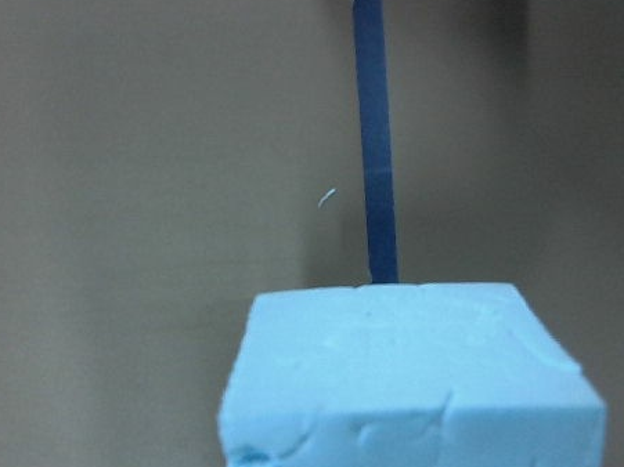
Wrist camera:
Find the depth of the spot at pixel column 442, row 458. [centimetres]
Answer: ~10.7 centimetres
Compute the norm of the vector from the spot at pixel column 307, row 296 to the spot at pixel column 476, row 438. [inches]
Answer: ~2.5 inches
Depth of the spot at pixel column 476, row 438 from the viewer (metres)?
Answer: ~0.106 metres
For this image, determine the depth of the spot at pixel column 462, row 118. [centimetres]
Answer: ~21.5 centimetres
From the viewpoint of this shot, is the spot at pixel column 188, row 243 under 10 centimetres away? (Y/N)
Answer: N
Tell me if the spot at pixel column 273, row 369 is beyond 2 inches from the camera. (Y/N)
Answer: Y
